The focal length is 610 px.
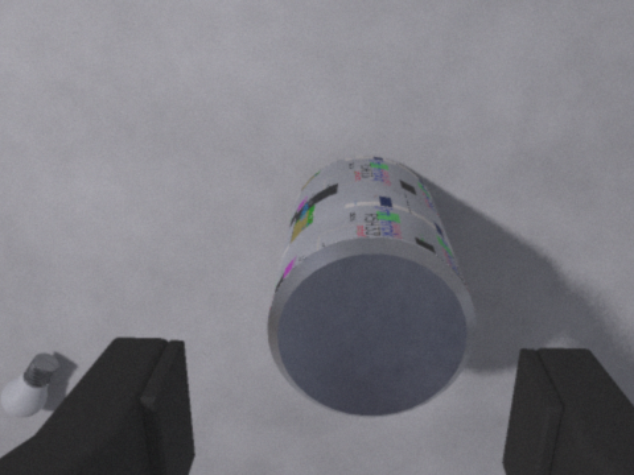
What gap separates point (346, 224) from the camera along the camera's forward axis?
213 mm

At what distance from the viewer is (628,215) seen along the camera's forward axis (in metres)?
0.30

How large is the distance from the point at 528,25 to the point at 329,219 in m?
0.14

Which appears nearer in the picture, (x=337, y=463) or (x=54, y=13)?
(x=54, y=13)

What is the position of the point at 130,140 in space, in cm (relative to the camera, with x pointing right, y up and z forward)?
(-9.1, 4.7, 30.1)

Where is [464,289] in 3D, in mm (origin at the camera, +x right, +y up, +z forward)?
(50, -18, 205)

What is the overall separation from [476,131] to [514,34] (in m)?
0.05

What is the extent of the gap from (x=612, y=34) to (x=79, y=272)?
0.29m

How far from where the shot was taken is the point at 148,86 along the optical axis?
290 millimetres

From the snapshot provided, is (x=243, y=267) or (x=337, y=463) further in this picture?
(x=337, y=463)

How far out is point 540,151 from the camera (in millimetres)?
293

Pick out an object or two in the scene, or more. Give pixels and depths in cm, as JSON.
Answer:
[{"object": "bulb", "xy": [29, 387], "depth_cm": 33.8}, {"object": "can", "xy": [369, 293], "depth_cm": 20.4}]

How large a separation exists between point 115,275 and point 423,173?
17.1cm

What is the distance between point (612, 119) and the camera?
0.28 m

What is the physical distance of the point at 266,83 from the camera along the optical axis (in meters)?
0.29

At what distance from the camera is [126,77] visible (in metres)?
0.29

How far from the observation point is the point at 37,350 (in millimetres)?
351
